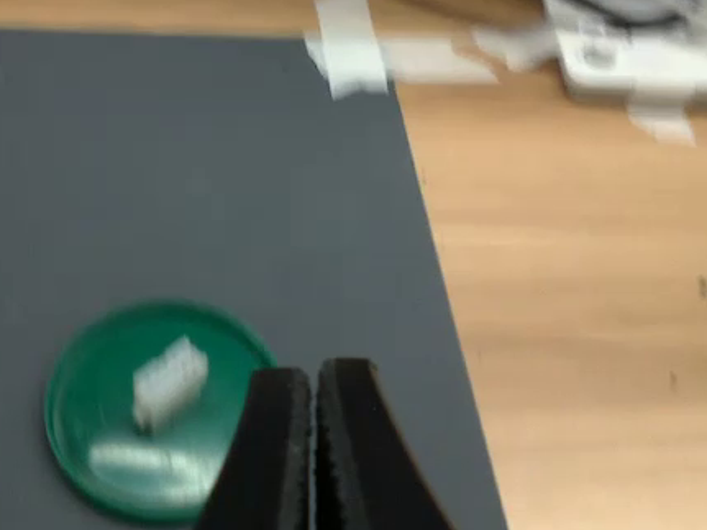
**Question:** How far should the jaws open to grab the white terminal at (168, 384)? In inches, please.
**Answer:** 1.3 inches

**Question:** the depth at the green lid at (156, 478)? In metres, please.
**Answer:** 0.340 metres

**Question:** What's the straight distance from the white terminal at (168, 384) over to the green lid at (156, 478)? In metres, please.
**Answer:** 0.031 metres

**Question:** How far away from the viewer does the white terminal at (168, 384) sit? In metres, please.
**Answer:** 0.349 metres

